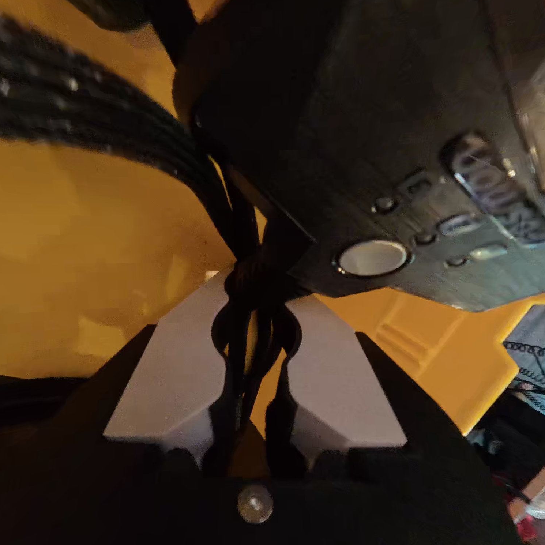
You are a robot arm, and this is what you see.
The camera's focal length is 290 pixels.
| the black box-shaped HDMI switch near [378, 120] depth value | 4.8 cm |
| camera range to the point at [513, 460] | 145.9 cm |
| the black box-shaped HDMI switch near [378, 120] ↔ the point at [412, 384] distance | 6.3 cm |
